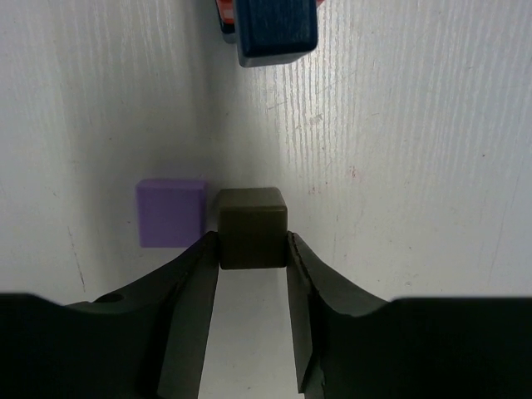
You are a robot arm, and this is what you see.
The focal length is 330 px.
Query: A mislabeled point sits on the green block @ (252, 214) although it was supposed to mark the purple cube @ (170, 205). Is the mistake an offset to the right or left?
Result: right
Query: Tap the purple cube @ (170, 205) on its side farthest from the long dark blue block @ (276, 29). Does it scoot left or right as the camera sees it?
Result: right
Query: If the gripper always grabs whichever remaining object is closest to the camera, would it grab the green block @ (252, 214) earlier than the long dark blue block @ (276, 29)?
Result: no
